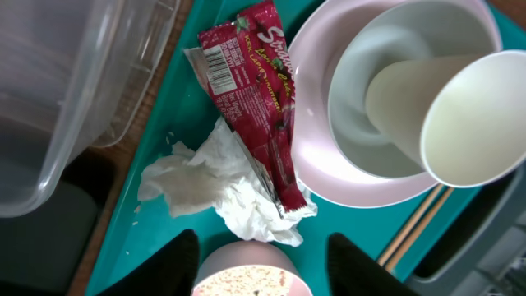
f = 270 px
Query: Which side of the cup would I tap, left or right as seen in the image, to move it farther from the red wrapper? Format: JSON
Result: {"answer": "left"}
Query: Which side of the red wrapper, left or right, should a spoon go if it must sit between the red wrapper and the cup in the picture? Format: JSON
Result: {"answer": "right"}
